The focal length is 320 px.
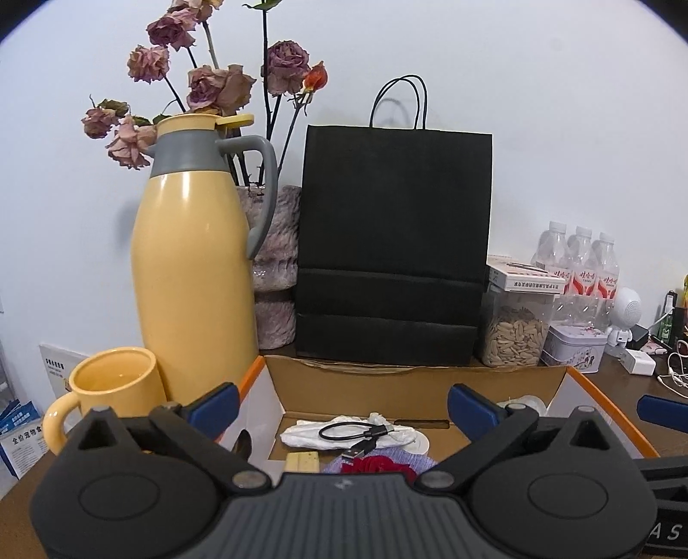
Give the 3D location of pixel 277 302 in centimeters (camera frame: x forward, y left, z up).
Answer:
(46.3, 9.8, 1.1)

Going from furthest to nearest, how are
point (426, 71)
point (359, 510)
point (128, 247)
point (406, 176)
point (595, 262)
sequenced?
point (128, 247) → point (595, 262) → point (426, 71) → point (406, 176) → point (359, 510)

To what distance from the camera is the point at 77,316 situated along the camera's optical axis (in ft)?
2.131

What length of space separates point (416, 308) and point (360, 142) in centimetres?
23.8

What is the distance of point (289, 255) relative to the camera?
1.444ft

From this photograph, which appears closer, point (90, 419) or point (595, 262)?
point (90, 419)

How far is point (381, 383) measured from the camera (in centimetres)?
30.2

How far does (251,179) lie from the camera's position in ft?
1.630

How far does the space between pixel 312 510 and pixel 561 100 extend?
0.684 m

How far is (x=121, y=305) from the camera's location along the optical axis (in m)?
0.617

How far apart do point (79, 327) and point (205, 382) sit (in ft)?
2.261

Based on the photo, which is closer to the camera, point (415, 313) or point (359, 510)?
point (359, 510)

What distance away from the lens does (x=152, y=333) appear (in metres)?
0.288

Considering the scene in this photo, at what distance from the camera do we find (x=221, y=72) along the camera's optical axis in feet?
0.900

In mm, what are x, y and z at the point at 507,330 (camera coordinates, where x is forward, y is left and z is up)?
(415, -232, -28)

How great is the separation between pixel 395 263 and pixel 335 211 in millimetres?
106

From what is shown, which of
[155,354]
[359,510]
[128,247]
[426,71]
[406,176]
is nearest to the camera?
[359,510]

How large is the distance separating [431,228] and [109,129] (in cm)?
53.3

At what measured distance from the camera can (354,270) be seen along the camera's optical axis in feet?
1.409

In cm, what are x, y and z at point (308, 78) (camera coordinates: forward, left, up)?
(25.6, 3.7, 23.1)

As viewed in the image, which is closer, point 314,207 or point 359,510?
point 359,510

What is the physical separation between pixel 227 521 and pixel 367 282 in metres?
0.395

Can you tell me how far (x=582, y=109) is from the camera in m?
0.389
